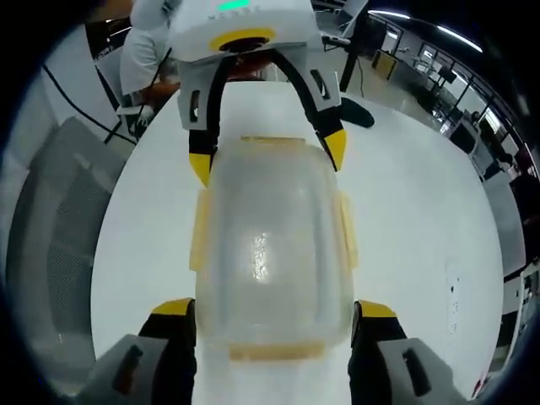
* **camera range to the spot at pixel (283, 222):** 15.1 cm
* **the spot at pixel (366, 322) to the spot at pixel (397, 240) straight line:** 18.4 cm
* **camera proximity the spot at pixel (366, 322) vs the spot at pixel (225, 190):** the spot at pixel (366, 322)
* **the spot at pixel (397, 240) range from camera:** 20.1 cm
